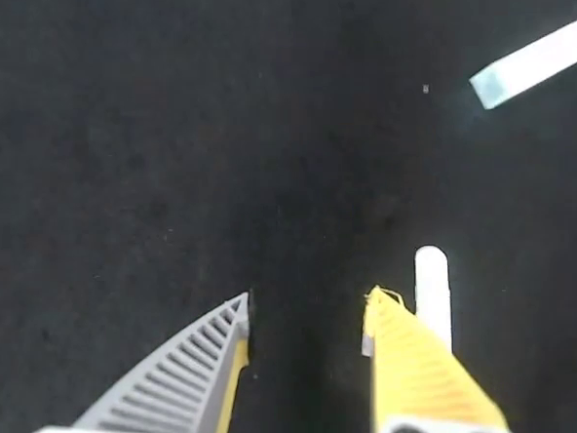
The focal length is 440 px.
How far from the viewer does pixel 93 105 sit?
0.16 meters

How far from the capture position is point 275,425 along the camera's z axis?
6.61 inches

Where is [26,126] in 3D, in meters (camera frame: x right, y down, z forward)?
(-0.092, -0.032, 0.155)

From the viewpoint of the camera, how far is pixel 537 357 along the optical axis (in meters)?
0.20

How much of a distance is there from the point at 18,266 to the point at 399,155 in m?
0.15

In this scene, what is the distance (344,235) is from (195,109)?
7.7 cm

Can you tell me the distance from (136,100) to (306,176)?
0.231 ft

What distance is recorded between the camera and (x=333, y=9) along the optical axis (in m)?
0.19

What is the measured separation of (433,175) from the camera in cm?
19.0

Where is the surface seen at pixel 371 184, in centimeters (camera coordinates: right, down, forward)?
(3.4, -1.3, 18.4)

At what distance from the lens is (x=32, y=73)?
0.16 metres

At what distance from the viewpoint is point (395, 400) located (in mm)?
96

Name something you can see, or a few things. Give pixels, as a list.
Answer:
- white pen (432, 283)

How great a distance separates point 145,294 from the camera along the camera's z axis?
0.16 m

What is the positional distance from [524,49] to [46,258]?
0.719 feet
